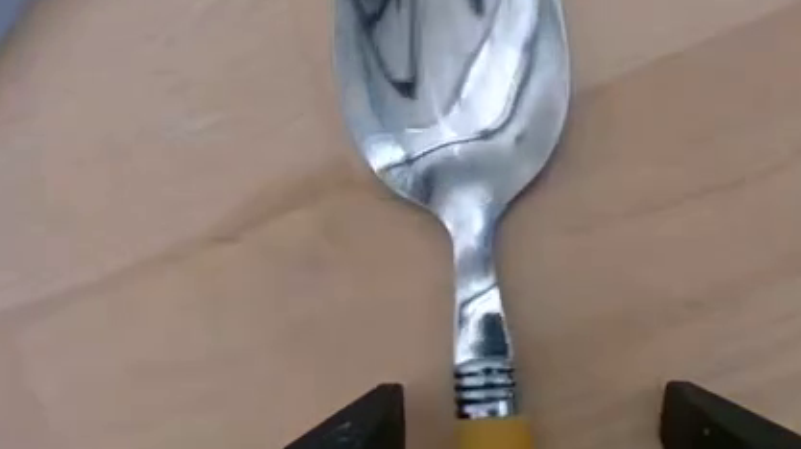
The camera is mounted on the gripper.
Query: To center the spoon on the gripper's axis, what sideways and vertical motion is required? Report lengths in centimetres.
Result: Left: 1.4 cm, up: 5.8 cm.
Query: How far must the jaws travel forward to reach the level of the spoon? Report lengths in centimetres.
Result: 2.1 cm.
